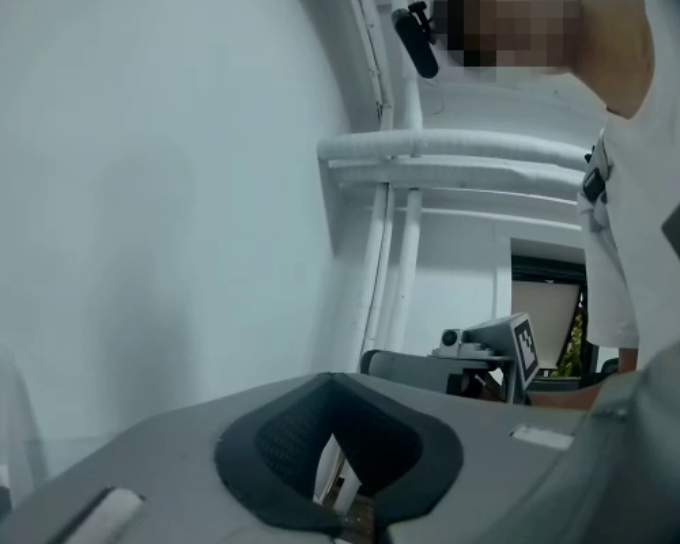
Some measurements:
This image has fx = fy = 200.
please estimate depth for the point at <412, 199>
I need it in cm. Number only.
111.5
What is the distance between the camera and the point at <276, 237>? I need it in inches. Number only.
30.8
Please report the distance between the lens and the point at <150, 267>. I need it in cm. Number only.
35.0
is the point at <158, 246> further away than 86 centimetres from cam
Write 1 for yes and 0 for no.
0
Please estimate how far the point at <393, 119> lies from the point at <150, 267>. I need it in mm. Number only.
1656
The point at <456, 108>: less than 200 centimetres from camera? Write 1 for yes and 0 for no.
1
